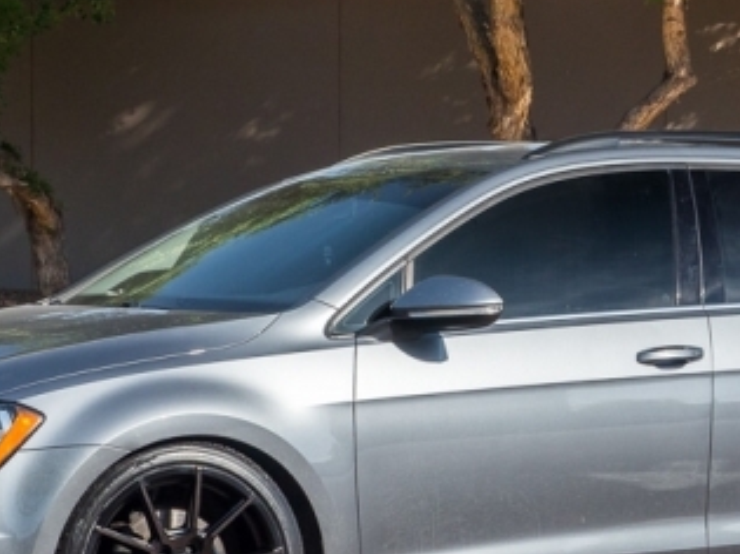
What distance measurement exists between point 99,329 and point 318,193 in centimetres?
119

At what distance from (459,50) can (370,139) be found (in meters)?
1.25

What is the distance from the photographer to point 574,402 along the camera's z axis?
7.06 metres

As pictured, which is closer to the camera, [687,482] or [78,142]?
[687,482]

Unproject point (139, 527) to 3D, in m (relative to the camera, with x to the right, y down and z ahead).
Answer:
(-0.67, 0.73, 6.56)

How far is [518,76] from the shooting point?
63.0ft

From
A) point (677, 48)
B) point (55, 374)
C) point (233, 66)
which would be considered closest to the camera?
point (55, 374)

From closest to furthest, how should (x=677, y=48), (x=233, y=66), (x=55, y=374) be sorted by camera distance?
1. (x=55, y=374)
2. (x=677, y=48)
3. (x=233, y=66)

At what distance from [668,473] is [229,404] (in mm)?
1524

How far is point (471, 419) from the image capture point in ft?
22.6

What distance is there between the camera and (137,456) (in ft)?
21.4

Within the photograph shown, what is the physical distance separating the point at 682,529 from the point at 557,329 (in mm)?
779

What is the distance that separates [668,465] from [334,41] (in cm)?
1520

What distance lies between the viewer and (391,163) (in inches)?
319

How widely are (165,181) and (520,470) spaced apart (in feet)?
52.3

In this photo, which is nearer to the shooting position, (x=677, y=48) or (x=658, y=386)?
(x=658, y=386)

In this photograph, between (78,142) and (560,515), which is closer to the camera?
(560,515)

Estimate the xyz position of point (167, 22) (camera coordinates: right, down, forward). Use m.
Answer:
(-2.03, -2.56, 22.63)

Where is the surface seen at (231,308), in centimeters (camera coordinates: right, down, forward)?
(-44, 10, 714)

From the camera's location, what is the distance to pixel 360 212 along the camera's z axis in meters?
7.48

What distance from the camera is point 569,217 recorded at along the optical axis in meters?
7.40

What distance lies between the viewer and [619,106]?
21.3 meters

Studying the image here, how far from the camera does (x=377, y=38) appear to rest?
21922 millimetres
